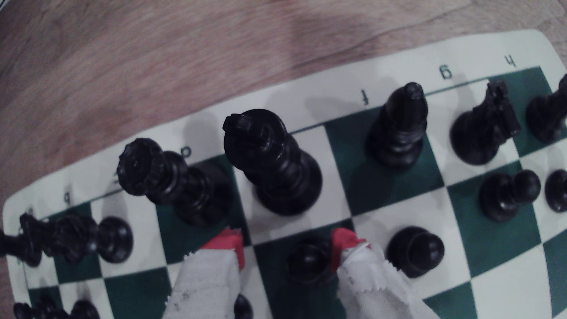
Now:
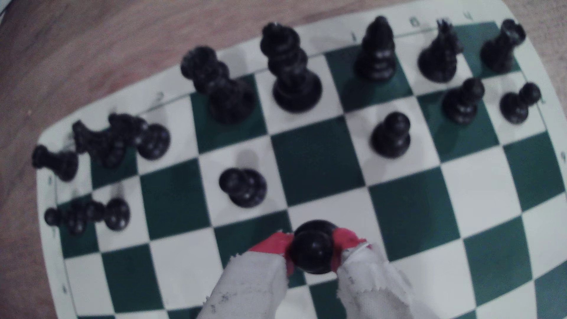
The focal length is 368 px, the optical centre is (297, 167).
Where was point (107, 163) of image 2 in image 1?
[68, 258]
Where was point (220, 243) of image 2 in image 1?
out of view
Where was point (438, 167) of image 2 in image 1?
[468, 282]
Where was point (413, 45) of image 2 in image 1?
[444, 109]
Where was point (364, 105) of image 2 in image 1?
[378, 205]
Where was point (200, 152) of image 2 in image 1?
[168, 262]
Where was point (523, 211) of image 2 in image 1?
[553, 314]
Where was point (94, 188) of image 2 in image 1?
[60, 282]
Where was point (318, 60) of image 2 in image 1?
[316, 134]
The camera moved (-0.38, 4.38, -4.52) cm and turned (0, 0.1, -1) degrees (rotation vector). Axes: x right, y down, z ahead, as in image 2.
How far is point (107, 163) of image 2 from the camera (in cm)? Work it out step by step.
Match in image 1: (68, 258)
Lens distortion: too large to triangulate
Estimated depth: about 18.2 cm
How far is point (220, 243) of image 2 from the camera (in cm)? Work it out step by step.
Match in image 1: out of view, so can't triangulate
Estimated depth: about 16.7 cm
